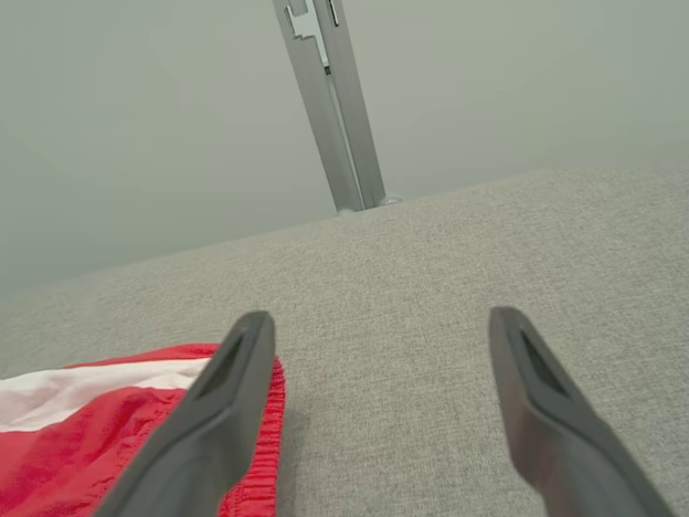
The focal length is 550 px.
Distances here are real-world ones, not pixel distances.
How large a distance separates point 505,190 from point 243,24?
1.297 feet

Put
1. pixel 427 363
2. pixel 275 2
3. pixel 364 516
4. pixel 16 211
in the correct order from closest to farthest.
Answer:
pixel 364 516, pixel 427 363, pixel 275 2, pixel 16 211

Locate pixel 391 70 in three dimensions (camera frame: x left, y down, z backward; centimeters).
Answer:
(-5.9, -23.1, -67.6)

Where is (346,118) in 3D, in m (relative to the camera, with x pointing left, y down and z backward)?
(-0.003, -0.178, -0.705)

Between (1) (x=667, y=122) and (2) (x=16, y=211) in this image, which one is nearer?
(1) (x=667, y=122)

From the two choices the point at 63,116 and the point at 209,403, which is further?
the point at 63,116

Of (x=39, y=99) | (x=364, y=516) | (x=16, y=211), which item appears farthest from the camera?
(x=16, y=211)

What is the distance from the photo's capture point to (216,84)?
2.220 feet

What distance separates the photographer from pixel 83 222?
76.9cm

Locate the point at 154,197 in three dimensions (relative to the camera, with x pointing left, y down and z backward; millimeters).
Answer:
(257, -82, -749)

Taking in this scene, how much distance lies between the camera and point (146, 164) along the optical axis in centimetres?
72.5

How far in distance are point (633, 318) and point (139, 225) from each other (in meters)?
0.671

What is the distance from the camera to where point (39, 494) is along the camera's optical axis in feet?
0.733

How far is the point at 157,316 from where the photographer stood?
1.196ft

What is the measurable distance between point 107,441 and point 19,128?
2.022 feet

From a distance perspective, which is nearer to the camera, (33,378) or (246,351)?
(246,351)

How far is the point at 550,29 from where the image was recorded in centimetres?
64.6

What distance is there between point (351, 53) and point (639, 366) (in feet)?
1.776

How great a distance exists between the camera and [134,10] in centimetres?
63.8

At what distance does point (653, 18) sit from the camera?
0.637 meters

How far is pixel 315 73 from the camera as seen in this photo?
67.4cm

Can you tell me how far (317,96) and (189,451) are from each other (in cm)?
65.3

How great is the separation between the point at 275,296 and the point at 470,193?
188 millimetres
